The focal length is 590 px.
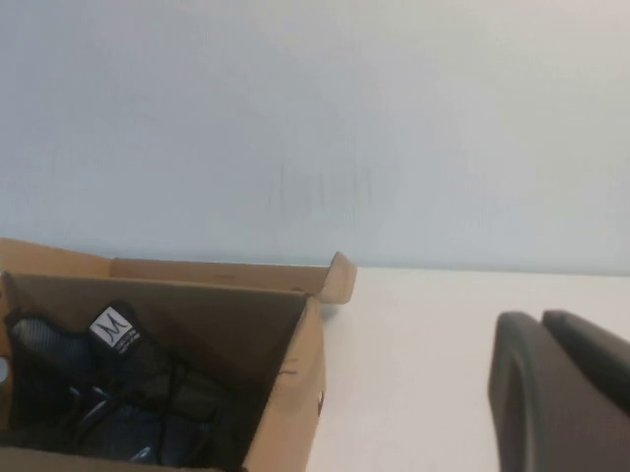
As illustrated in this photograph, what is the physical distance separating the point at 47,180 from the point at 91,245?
11.1cm

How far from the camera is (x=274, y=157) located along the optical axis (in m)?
0.789

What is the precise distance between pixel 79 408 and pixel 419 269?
0.483 meters

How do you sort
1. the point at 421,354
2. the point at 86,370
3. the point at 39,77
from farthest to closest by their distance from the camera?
the point at 39,77
the point at 421,354
the point at 86,370

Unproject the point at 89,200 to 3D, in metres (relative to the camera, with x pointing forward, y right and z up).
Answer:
(0.856, -0.312, 0.062)

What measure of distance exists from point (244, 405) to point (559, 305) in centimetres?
43.5

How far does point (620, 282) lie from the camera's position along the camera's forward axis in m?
0.778

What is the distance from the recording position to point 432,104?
731mm

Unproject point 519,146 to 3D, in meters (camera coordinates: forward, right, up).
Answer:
(0.736, 0.263, 0.120)

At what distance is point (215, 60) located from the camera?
0.749m

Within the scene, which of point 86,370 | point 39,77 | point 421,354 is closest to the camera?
point 86,370

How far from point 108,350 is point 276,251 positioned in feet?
1.211

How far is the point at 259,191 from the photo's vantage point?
2.663 ft

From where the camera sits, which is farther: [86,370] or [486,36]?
[486,36]

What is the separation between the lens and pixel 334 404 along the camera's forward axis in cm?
57.2

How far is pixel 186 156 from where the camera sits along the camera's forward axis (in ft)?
2.647

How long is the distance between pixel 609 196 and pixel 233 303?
50.1 centimetres

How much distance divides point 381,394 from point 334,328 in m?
0.127

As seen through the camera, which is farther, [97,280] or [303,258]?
[303,258]

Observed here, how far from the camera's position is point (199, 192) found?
825 mm

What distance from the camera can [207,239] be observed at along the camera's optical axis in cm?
85.4

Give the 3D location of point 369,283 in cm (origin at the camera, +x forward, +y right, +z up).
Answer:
(79.2, 8.5, -5.5)
